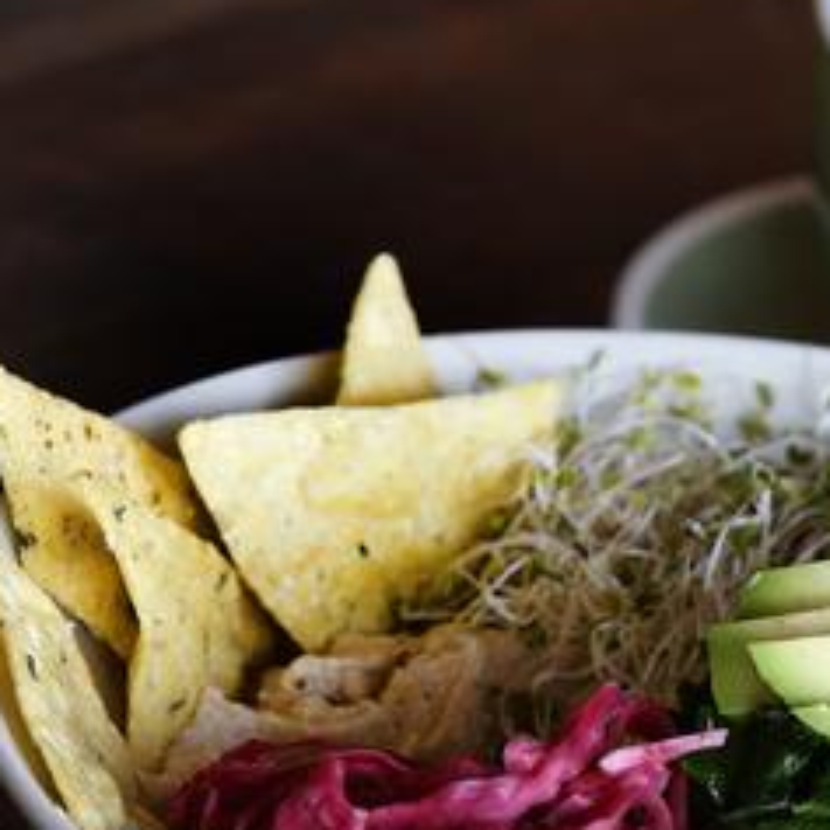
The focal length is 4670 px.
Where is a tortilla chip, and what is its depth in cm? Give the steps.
Location: (362, 499)
Edge pixels: (225, 541), (555, 425)
Apparent span = sqrt((555 - 225)^2 + (541 - 425)^2) = 350 px
Physical span ≈ 4.9 cm
Depth = focal length * physical span / apparent span = 4670 * 4.9 / 350 = 65.4 cm
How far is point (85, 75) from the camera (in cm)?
86.7
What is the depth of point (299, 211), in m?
0.839
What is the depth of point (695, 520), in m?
0.677
